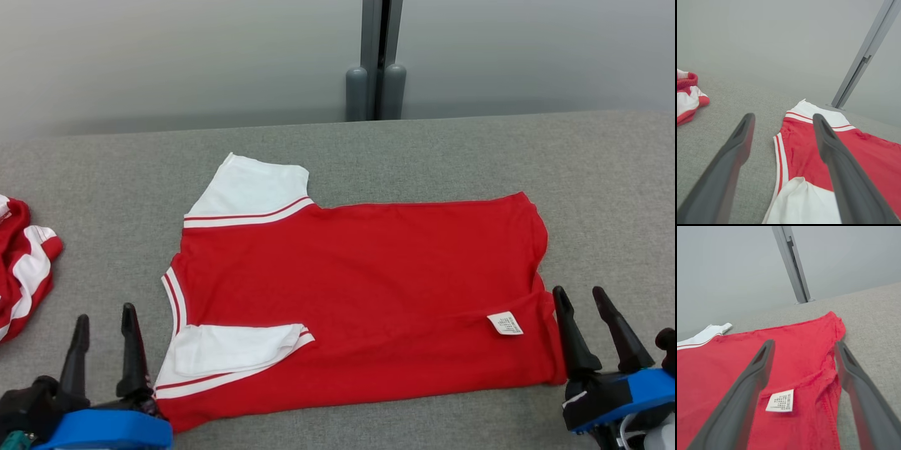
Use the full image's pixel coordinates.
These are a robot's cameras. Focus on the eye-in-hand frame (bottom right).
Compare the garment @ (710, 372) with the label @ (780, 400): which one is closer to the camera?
the label
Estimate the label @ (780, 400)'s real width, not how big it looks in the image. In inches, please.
approx. 1.0 inches
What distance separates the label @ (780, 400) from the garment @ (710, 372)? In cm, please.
approx. 17.1 centimeters
